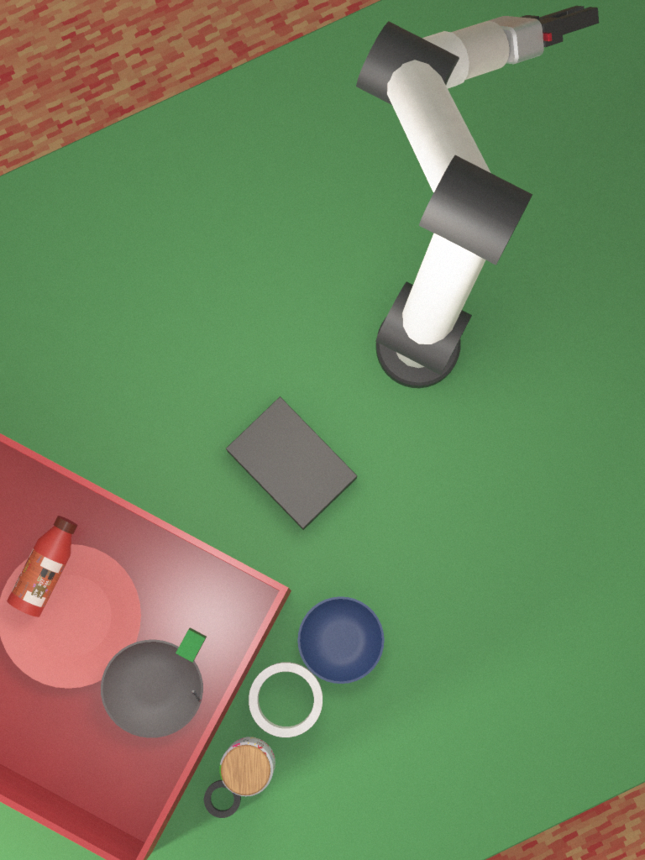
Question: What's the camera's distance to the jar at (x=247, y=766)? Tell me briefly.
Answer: I'd say 7.7 ft.

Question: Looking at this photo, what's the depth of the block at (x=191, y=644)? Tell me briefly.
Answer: The block at (x=191, y=644) sits about 7.9 ft away.

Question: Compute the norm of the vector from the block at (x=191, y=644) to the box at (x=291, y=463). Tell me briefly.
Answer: Somewhere around 0.9 ft.

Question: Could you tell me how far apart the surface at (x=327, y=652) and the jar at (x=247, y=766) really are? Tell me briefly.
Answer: It comes to 0.7 ft.

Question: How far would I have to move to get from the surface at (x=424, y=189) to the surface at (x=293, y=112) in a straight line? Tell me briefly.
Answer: Looks like 0.7 ft.

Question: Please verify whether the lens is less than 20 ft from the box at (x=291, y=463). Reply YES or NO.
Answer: YES

